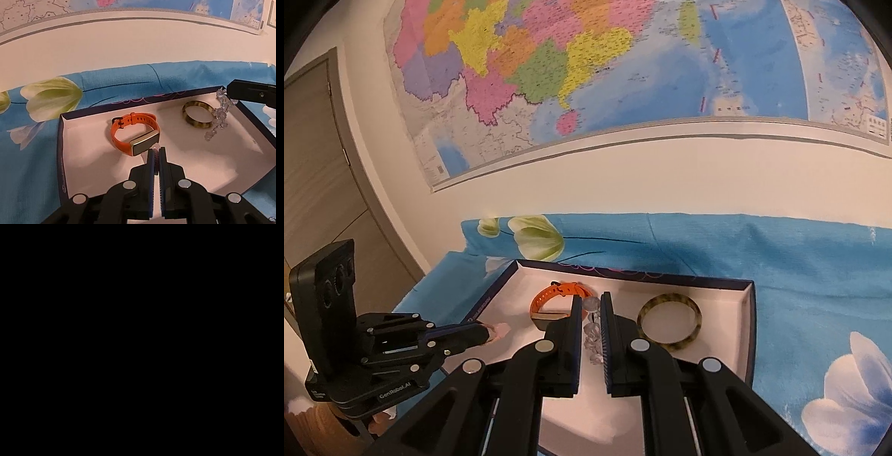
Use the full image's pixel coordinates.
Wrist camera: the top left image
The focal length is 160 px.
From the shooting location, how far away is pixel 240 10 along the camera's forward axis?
0.891 ft

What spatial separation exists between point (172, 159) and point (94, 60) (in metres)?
0.213

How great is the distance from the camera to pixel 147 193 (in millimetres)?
76

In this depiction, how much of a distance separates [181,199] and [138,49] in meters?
0.272

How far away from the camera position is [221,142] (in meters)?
0.217

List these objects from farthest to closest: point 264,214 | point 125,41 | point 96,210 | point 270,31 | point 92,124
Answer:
point 270,31
point 125,41
point 92,124
point 264,214
point 96,210

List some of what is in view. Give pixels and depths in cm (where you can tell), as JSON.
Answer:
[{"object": "cloth", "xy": [9, 178]}, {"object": "orange watch band", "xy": [132, 135]}, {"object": "mottled yellow-green bangle", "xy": [196, 114]}, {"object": "shallow box", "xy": [90, 152], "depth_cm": 20.2}]

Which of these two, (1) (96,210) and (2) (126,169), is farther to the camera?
(2) (126,169)

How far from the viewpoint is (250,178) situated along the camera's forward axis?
167 mm

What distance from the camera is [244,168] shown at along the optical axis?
18.0 centimetres

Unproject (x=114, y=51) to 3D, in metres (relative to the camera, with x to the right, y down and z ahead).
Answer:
(-0.044, -0.109, 0.278)

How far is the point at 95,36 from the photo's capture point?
0.251 meters

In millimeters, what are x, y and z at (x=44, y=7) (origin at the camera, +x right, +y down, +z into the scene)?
(-157, -165, 186)

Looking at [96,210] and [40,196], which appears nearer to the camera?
[96,210]

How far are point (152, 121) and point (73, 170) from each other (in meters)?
0.127

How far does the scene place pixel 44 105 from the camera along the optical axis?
26.8 centimetres

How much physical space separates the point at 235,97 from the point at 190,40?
0.697 ft

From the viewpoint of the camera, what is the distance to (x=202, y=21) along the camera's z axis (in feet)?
0.918
